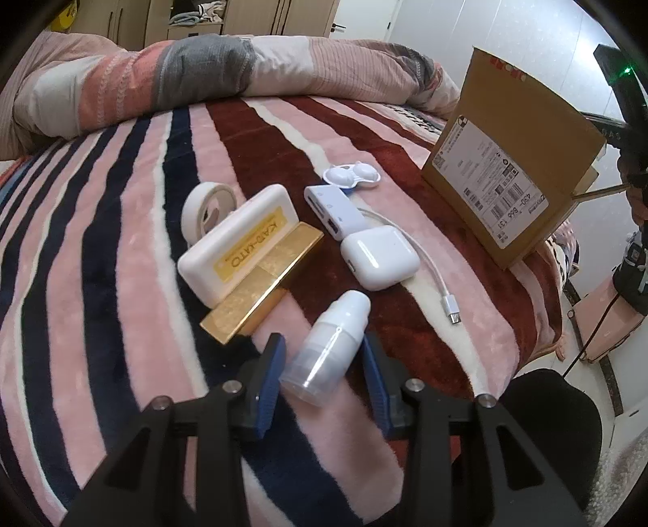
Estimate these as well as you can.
### If the tape roll tows the white cap near <328, 345> behind it, which way is the pair heading in the image, left or right?
Left.

### If a hand at the photo's centre retreats from the tape roll, does it go left or right?
Right.

### If a gradient fades the image to black at its bottom edge, which of the tape roll or the white cap near <328, 345> would be dimmed more?
The white cap.

